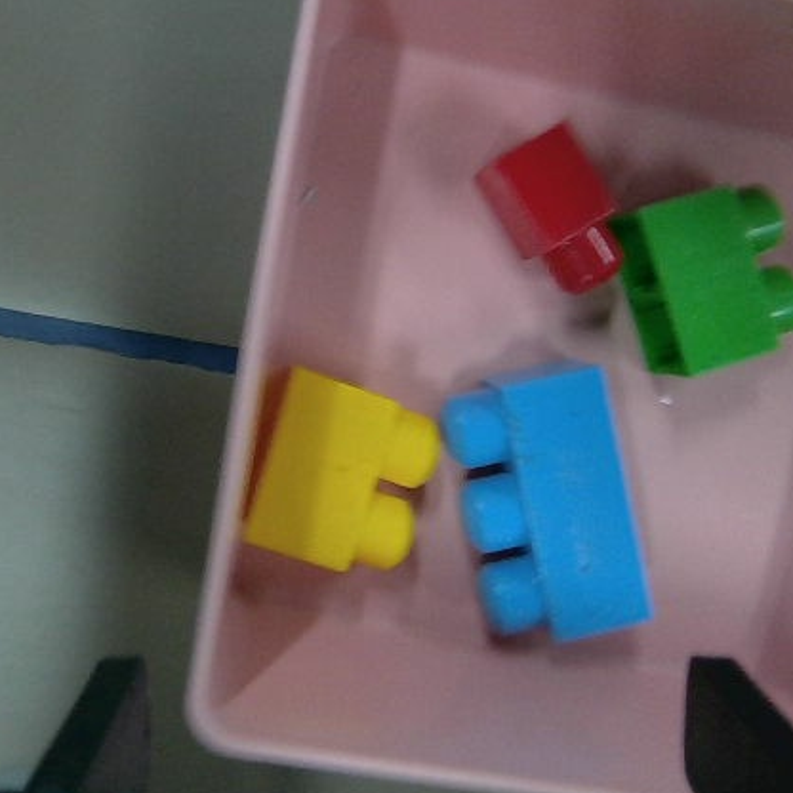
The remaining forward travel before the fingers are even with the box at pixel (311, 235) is 18.2 cm.
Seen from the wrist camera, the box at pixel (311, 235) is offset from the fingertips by 3.0 cm to the left.
